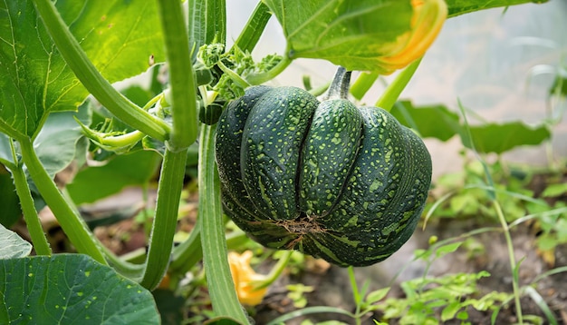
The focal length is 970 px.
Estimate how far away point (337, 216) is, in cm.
72.9
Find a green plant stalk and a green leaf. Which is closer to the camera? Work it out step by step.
Green plant stalk: at (164, 218), depth: about 75.9 cm
Green leaf: at (455, 124), depth: about 119.6 cm
Depths: 75.9 < 119.6
Closer: green plant stalk
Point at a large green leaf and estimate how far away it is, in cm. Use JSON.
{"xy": [113, 176], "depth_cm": 113.2}
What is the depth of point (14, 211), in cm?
92.1
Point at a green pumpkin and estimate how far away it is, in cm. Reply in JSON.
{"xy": [321, 173], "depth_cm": 71.2}
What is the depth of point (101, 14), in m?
0.721
